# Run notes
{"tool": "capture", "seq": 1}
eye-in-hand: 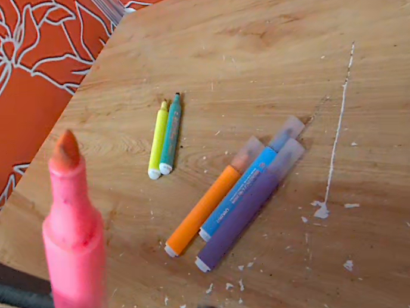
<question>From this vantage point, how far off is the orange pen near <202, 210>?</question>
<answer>Maybe 40.7 cm.</answer>
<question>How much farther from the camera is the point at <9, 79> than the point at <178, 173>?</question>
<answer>26.1 cm more distance.</answer>
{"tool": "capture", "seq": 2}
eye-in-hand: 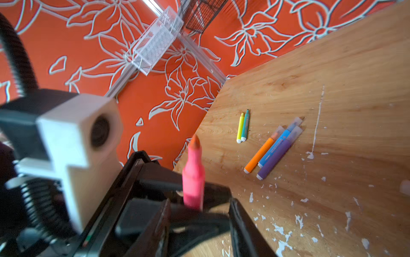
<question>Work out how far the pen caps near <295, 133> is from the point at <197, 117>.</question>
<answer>58.0 cm</answer>
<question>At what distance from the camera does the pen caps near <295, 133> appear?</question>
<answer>Roughly 30.6 cm from the viewpoint.</answer>
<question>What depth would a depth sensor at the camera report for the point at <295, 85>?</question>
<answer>The point at <295, 85> sits about 39.8 cm away.</answer>
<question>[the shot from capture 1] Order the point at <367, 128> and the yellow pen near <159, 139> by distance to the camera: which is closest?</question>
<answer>The point at <367, 128>.</answer>
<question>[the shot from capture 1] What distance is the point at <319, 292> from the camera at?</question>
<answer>Close to 32.6 cm.</answer>
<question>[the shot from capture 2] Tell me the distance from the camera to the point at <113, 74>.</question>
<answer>About 65.6 cm from the camera.</answer>
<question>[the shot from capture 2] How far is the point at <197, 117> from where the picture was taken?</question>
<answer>It's 83.9 cm away.</answer>
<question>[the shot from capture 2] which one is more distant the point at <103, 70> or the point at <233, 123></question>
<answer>The point at <103, 70> is the farther one.</answer>
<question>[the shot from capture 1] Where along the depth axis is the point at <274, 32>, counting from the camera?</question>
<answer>Maybe 52.0 cm.</answer>
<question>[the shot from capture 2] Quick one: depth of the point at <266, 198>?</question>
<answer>28.4 cm, roughly.</answer>
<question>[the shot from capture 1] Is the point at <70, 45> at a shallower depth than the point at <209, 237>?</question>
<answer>no</answer>
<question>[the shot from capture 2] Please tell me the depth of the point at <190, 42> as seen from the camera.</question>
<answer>The camera is 79.2 cm from the point at <190, 42>.</answer>
